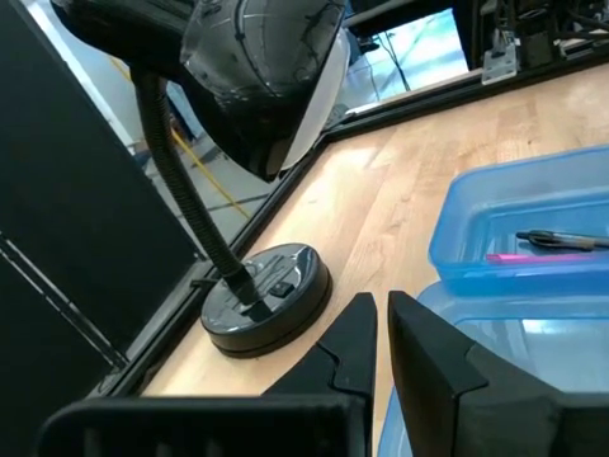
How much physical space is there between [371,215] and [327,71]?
0.268 meters

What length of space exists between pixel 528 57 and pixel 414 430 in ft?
2.180

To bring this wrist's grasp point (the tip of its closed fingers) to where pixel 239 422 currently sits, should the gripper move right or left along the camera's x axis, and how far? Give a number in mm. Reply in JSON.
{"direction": "left", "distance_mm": 25}

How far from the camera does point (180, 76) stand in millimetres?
259

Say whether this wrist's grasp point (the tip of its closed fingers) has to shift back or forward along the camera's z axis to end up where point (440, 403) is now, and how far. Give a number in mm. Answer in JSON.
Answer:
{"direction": "back", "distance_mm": 43}

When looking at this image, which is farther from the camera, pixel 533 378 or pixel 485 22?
pixel 485 22

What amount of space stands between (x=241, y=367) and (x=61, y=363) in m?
2.018

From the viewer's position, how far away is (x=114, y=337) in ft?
7.432

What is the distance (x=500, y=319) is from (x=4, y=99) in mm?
2424

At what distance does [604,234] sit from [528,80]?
39.6 cm

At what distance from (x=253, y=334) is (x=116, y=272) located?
7.337ft

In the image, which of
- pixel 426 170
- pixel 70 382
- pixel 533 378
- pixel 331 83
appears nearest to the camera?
pixel 533 378

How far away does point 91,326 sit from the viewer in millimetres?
2153

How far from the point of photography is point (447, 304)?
0.956 feet

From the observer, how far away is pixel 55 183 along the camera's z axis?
2.156 metres

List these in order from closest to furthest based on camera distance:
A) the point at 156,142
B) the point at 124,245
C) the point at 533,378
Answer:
the point at 533,378 → the point at 156,142 → the point at 124,245

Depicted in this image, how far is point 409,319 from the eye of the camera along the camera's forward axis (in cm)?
8.5

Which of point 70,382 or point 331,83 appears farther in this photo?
point 70,382

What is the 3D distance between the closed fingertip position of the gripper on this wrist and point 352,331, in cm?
3.1

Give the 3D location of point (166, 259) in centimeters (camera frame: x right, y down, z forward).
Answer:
(-87.0, 20.0, 269.7)

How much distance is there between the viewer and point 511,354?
0.246 m

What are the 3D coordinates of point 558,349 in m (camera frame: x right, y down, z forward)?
(0.154, 0.073, 0.234)

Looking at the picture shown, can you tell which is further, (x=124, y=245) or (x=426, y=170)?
(x=124, y=245)

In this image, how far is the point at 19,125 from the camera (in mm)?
2069

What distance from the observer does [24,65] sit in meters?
2.152

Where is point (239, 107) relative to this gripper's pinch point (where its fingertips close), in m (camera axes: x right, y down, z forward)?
(-0.057, -0.091, 0.134)

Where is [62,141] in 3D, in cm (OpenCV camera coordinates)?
(-125.0, -45.1, 223.9)
